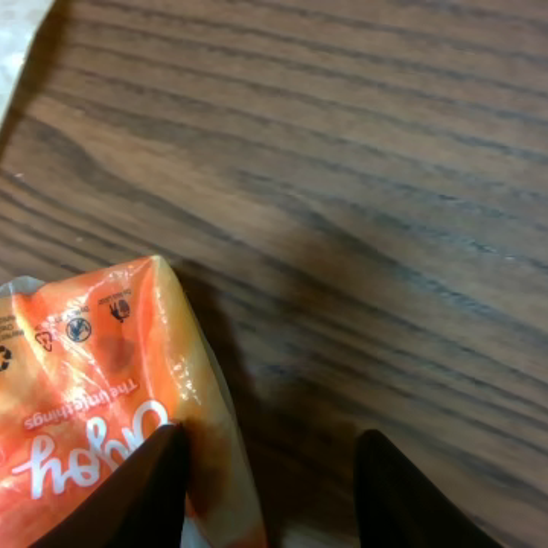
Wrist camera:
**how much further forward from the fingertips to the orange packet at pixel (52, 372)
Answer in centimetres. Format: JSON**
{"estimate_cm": 0.8}

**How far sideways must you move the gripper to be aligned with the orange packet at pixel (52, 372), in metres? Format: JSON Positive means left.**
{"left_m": 0.044}

